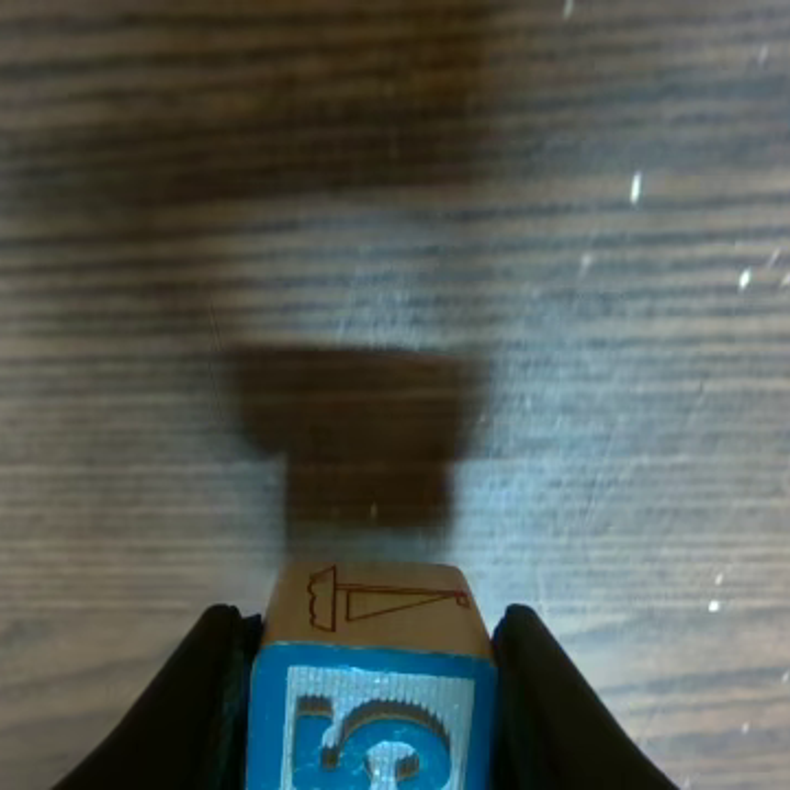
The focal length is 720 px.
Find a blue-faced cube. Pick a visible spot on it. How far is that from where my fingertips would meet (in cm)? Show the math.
Where the fingertips would meet: pixel (344, 648), depth ≈ 9.5 cm
Blue-faced cube: pixel (376, 670), depth ≈ 8.0 cm
Forward = object depth - fingertip depth = 8.0 - 9.5 = -1.5 cm
Right of the fingertips ≈ 0.4 cm
Down from the fingertips ≈ -0.3 cm
Straight-line distance = sqrt(forward^2 + right^2 + down^2) = sqrt((-1.5)^2 + 0.4^2 + (-0.3)^2) = 1.6 cm
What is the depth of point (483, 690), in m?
0.080
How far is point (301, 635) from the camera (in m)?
0.082
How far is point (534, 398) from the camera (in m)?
0.102
